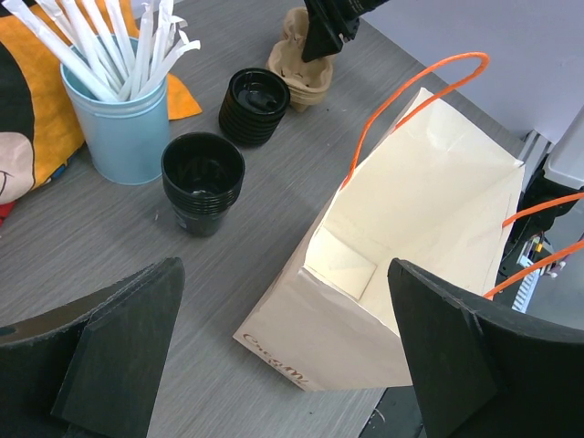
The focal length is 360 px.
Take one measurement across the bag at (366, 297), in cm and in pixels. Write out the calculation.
Actual size ≈ 32.2 cm
Edge pixels: (297, 385), (493, 140)
Apparent size = √((493 − 297)² + (385 − 140)²) = 314 px
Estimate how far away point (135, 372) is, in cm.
10.4
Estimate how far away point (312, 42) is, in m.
0.573
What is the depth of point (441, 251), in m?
0.357
